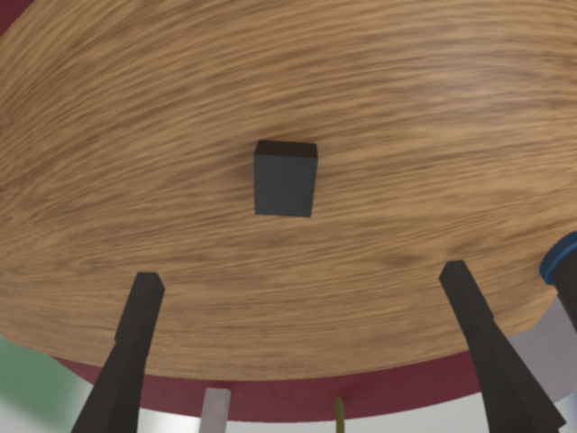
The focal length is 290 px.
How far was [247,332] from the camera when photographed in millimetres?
381

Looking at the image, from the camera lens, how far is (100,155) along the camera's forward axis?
21.5 cm

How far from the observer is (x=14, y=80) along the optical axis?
161 millimetres

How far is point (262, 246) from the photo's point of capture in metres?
0.274

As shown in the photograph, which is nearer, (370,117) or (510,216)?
(370,117)

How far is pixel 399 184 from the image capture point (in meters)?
0.225

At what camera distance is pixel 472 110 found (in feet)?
0.588

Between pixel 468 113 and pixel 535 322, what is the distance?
1.617 feet

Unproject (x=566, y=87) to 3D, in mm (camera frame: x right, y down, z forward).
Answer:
(241, -112, 149)

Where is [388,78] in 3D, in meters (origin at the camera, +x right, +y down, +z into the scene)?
(0.067, -0.093, 0.173)

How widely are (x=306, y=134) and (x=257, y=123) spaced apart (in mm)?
36

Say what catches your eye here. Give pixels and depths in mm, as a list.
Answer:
- block (284, 178): 197 mm

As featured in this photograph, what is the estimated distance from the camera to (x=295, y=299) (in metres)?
0.326

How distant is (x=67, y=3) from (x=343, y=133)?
0.241m

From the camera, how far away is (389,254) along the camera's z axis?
0.275m

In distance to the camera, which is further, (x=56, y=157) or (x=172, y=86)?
(x=56, y=157)

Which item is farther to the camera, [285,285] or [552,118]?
[285,285]

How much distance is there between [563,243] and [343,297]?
30.2cm
